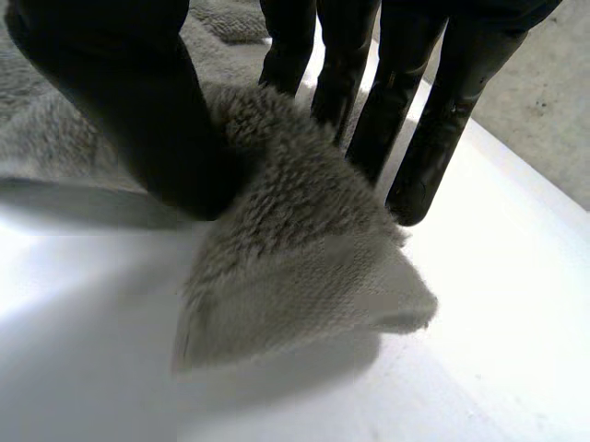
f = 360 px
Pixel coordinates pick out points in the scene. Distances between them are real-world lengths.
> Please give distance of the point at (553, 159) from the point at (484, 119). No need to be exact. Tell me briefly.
~12 cm
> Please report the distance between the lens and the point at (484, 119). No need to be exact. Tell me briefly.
Roughly 61 cm.
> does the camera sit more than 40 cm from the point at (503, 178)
yes
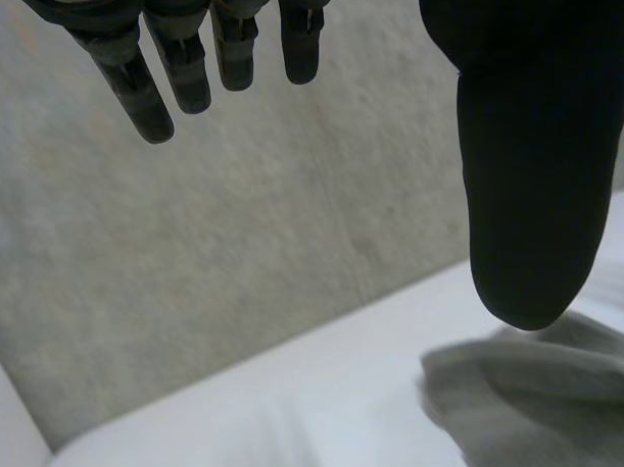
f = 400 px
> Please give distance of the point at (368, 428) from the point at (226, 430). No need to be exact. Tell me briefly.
~20 cm
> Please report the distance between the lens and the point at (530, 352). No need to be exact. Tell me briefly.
Roughly 40 cm.
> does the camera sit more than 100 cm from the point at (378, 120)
no
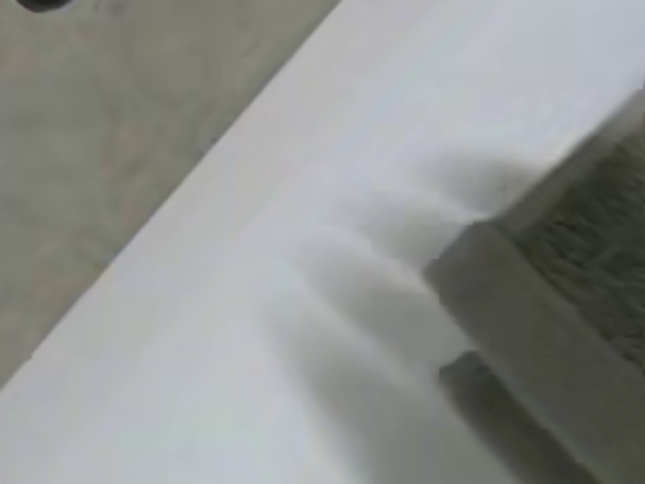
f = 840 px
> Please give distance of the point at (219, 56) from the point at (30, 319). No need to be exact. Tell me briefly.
~20 cm
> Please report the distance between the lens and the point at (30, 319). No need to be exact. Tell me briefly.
Roughly 53 cm.
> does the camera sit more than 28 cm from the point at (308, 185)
yes
